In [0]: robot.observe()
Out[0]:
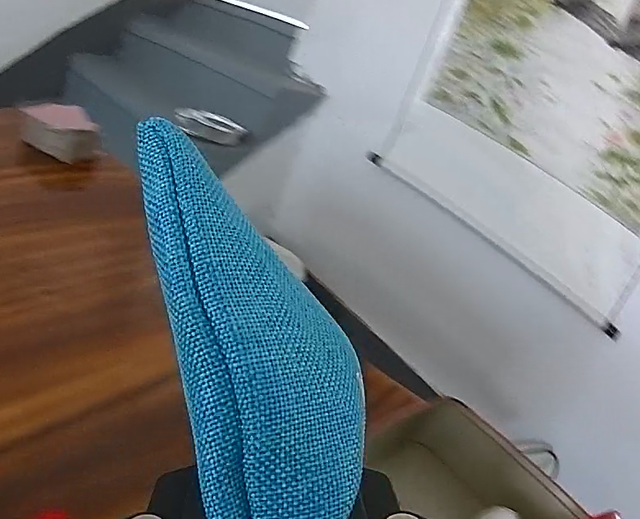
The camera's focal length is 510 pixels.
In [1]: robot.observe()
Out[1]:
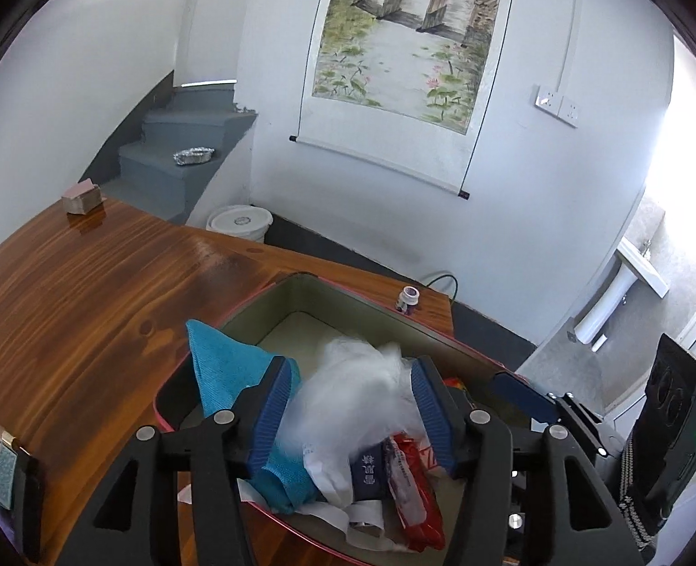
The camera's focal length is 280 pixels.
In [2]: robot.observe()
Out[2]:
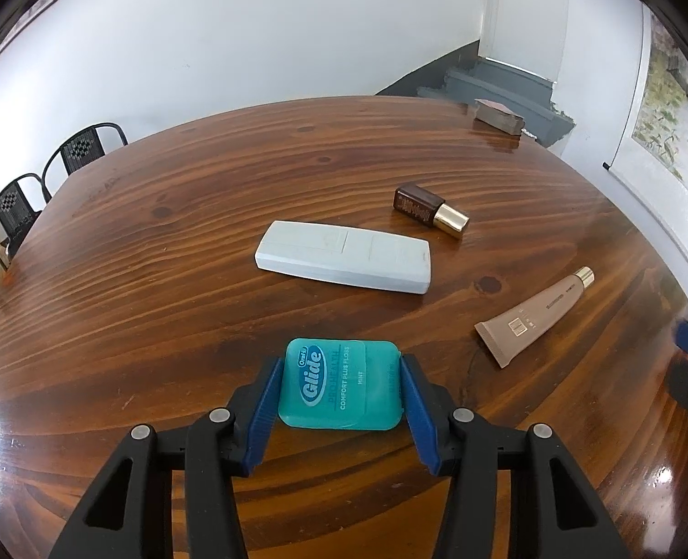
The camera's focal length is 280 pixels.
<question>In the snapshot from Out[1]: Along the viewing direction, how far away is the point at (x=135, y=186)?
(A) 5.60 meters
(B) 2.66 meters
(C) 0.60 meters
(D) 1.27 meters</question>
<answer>D</answer>
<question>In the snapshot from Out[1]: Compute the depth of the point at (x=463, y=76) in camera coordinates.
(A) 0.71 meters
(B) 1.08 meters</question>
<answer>A</answer>
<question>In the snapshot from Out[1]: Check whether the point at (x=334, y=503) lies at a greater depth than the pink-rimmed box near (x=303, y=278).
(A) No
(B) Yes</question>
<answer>A</answer>
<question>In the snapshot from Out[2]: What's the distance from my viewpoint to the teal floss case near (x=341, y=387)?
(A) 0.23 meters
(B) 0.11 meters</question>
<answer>B</answer>
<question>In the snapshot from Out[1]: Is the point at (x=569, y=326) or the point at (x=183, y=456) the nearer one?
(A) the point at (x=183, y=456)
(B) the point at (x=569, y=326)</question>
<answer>A</answer>
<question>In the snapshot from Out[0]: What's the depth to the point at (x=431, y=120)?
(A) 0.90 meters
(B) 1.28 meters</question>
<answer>B</answer>
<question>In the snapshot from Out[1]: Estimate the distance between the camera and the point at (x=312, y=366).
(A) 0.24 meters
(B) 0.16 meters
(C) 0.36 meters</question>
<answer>A</answer>
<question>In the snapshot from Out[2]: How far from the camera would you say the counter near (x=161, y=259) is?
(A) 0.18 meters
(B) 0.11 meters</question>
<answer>A</answer>
